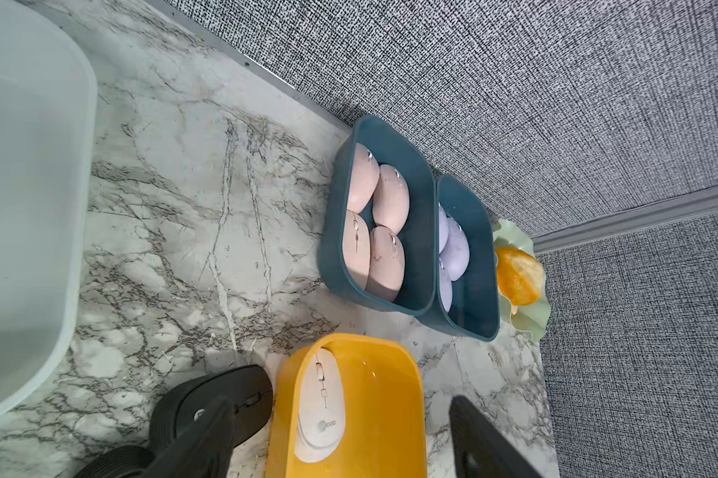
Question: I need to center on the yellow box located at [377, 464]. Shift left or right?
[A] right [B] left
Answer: [A] right

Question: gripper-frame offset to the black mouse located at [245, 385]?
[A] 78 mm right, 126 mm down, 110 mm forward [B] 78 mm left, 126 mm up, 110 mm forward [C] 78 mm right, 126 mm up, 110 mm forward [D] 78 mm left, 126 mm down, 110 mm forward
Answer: [D] 78 mm left, 126 mm down, 110 mm forward

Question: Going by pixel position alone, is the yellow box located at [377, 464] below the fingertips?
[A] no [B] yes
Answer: [B] yes

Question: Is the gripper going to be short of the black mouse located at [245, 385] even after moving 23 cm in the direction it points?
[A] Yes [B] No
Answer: [B] No

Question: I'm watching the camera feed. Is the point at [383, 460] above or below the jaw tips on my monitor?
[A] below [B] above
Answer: [A] below

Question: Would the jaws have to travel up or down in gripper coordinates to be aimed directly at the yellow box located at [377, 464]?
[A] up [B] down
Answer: [B] down

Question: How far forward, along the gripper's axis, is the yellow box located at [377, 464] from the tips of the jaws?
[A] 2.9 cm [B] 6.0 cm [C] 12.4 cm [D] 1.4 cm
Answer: [C] 12.4 cm

